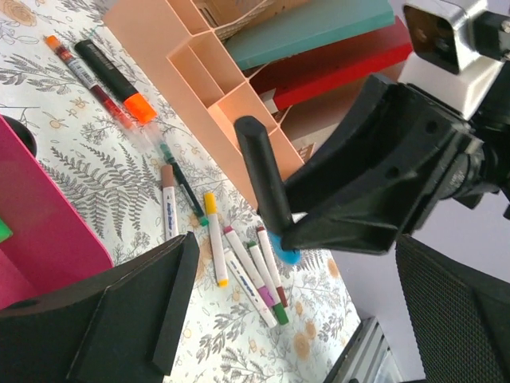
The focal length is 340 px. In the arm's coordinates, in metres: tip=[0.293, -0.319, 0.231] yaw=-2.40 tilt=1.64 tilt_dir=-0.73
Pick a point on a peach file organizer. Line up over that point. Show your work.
Peach file organizer: pixel (199, 71)
Going straight down, the gripper lands at: (38, 355)
Error right in the image ≈ -0.013 m (as if seen from straight overhead; perspective puts the point's pixel right of the landing spot)
Error up in the image ≈ 0.353 m
Image right, in the arm's axes = (cos(yaw), sin(yaw)) = (cos(-2.40), sin(-2.40)) = (-0.737, -0.675)
Image up, in the arm's axes = (-sin(yaw), cos(yaw)) = (0.675, -0.737)
Move = error right × image right + error up × image up = -0.013 × (-0.737, -0.675) + 0.353 × (0.675, -0.737) = (0.248, -0.251) m
Target = tip + move = (0.293, -0.319) + (0.248, -0.251) = (0.541, -0.570) m
Length of the move = √(0.248² + (-0.251)²) = 0.353 m
Lined up to begin with (within 0.02 m)? 0.353 ≥ 0.02, so no
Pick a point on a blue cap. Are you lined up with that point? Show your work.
Blue cap: pixel (284, 256)
Going straight down, the gripper lands at: (38, 355)
Error right in the image ≈ 0.048 m
Error up in the image ≈ 0.039 m
Image right, in the arm's axes = (cos(yaw), sin(yaw)) = (cos(-2.40), sin(-2.40)) = (-0.737, -0.675)
Image up, in the arm's axes = (-sin(yaw), cos(yaw)) = (0.675, -0.737)
Move = error right × image right + error up × image up = 0.048 × (-0.737, -0.675) + 0.039 × (0.675, -0.737) = (-0.009, -0.061) m
Target = tip + move = (0.293, -0.319) + (-0.009, -0.061) = (0.284, -0.380) m
Length of the move = √((-0.009)² + (-0.061)²) = 0.062 m
Lined up (within 0.02 m)? 0.062 ≥ 0.02, so no
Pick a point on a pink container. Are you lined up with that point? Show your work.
Pink container: pixel (23, 207)
Going straight down, the gripper lands at: (38, 355)
Error right in the image ≈ -0.077 m
Error up in the image ≈ 0.011 m
Image right, in the arm's axes = (cos(yaw), sin(yaw)) = (cos(-2.40), sin(-2.40)) = (-0.737, -0.675)
Image up, in the arm's axes = (-sin(yaw), cos(yaw)) = (0.675, -0.737)
Move = error right × image right + error up × image up = -0.077 × (-0.737, -0.675) + 0.011 × (0.675, -0.737) = (0.064, 0.044) m
Target = tip + move = (0.293, -0.319) + (0.064, 0.044) = (0.357, -0.275) m
Length of the move = √(0.064² + 0.044²) = 0.078 m
Lined up (within 0.02 m)? 0.078 ≥ 0.02, so no
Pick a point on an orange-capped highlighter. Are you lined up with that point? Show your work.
Orange-capped highlighter: pixel (114, 79)
Going straight down, the gripper lands at: (38, 355)
Error right in the image ≈ -0.076 m (as if seen from straight overhead; perspective puts the point's pixel right of the landing spot)
Error up in the image ≈ 0.273 m
Image right, in the arm's axes = (cos(yaw), sin(yaw)) = (cos(-2.40), sin(-2.40)) = (-0.737, -0.675)
Image up, in the arm's axes = (-sin(yaw), cos(yaw)) = (0.675, -0.737)
Move = error right × image right + error up × image up = -0.076 × (-0.737, -0.675) + 0.273 × (0.675, -0.737) = (0.240, -0.150) m
Target = tip + move = (0.293, -0.319) + (0.240, -0.150) = (0.533, -0.469) m
Length of the move = √(0.240² + (-0.150)²) = 0.283 m
Lined up (within 0.02 m)? 0.283 ≥ 0.02, so no
